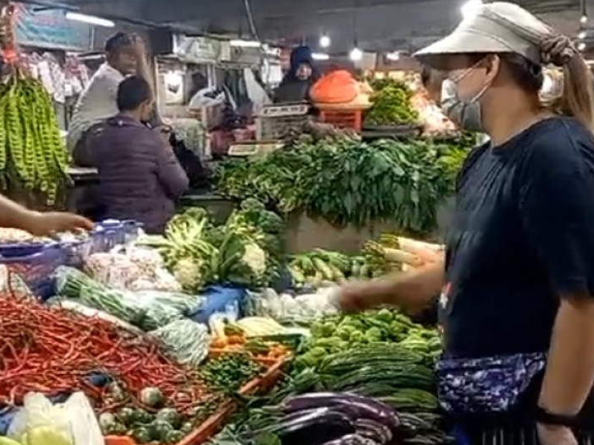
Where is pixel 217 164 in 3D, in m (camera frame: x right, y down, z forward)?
(-0.62, -0.45, 8.49)

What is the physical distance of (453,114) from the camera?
3.35m

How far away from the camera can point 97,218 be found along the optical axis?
6.87 m

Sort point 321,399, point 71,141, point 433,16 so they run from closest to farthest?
point 321,399 < point 71,141 < point 433,16

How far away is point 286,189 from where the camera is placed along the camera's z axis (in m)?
7.26

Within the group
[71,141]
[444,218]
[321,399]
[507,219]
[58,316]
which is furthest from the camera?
[71,141]

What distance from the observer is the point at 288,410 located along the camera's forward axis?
124 inches

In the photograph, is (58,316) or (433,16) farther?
(433,16)

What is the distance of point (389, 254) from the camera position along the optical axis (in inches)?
228

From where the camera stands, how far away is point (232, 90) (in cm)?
1889

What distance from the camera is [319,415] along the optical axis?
3003mm

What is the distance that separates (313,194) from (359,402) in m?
4.10

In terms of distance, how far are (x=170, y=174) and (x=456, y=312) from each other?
4.22 metres

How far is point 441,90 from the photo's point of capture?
2956 mm

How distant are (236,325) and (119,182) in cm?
205

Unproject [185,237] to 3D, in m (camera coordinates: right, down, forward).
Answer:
(-0.60, 0.08, 5.83)

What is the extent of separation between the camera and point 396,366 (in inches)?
139

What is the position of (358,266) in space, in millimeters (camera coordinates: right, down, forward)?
(375, 264, 6633)

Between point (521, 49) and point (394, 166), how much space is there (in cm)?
443

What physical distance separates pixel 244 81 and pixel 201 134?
876 centimetres

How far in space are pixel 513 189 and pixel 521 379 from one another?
47 centimetres

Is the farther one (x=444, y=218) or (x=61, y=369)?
(x=444, y=218)

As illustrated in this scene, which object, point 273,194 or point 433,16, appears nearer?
point 273,194
